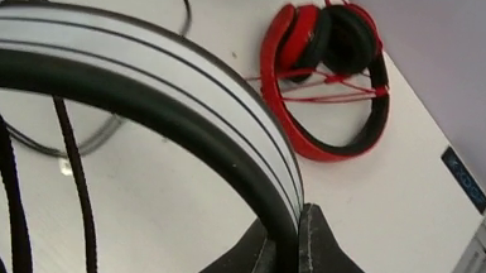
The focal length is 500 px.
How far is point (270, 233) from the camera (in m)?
0.11
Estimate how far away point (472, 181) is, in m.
0.73
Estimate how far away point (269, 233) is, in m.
0.11
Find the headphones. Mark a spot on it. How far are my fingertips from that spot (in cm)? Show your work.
Where the fingertips would meet: at (292, 215), depth ≈ 14.9 cm
Headphones: at (333, 36), depth ≈ 58.3 cm
Ahead = object depth - fingertip depth = 58.3 - 14.9 = 43.4 cm
Right of the fingertips ≈ 3.0 cm
Down from the fingertips ≈ -16.3 cm
Distance = √(ahead² + right² + down²) = √(43.4² + 3.0² + (-16.3)²) = 46.5 cm
